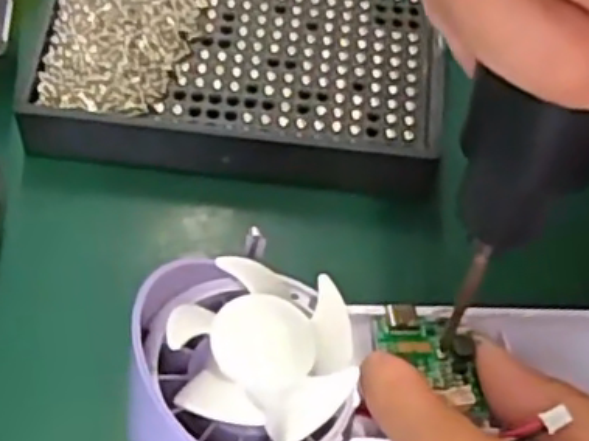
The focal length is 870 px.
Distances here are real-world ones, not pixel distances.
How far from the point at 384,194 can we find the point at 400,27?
0.062 meters

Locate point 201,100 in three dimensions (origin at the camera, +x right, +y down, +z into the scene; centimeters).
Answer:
(-3.1, -4.0, 29.3)

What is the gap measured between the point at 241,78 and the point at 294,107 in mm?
21

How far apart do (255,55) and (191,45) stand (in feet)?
0.072

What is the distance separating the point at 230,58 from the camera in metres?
0.301

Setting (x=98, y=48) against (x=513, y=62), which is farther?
(x=98, y=48)

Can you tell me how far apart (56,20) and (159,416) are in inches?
5.81

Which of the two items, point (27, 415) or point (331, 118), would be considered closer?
point (331, 118)

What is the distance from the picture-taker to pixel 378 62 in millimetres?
305

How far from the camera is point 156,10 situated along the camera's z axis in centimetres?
30.4

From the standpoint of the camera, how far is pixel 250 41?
305mm

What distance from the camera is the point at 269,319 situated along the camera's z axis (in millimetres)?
217

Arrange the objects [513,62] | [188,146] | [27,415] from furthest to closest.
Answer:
[27,415] > [188,146] > [513,62]

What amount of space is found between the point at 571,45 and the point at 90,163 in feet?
0.595

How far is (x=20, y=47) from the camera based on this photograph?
29.0 cm

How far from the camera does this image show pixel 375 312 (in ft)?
0.804

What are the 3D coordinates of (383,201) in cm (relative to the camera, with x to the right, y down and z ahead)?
(3.0, -0.6, 29.6)

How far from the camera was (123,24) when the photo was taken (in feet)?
0.977

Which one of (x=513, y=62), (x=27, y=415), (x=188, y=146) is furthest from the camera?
(x=27, y=415)

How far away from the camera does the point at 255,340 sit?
0.212m

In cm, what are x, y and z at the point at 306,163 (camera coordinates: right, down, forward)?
(0.4, -1.8, 28.4)

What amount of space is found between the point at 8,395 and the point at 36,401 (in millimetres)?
15

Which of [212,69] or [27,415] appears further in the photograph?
[27,415]
